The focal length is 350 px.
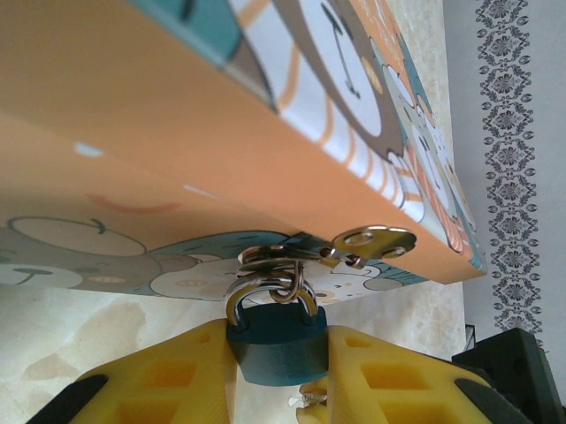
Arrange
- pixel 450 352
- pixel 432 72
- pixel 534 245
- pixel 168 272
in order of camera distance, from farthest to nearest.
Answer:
pixel 534 245
pixel 450 352
pixel 432 72
pixel 168 272

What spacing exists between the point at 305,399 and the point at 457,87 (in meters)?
0.64

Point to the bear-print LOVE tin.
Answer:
[178,116]

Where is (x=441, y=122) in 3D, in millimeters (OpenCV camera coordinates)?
(245, -138, 514)

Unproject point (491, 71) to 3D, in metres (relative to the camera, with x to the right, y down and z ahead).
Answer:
(0.357, -0.240, 0.574)

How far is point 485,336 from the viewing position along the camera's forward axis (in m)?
0.64

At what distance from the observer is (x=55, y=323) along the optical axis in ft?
0.36

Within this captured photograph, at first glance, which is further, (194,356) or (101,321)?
(101,321)

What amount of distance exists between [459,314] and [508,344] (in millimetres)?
476

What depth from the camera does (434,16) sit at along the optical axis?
0.50 m

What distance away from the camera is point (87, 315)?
11.8cm

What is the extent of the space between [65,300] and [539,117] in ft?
2.22

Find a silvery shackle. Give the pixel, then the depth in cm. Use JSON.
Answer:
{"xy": [237, 303], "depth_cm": 7.9}

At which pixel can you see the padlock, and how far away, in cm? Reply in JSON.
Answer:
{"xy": [276, 352], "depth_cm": 8.0}

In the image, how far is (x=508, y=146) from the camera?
57.6 cm

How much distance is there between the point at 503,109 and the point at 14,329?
2.254ft

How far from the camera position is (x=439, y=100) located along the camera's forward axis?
50.9 cm

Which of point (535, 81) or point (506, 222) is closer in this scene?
point (535, 81)

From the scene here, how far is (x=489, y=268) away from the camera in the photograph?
2.039 feet

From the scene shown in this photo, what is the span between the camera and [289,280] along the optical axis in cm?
7.7
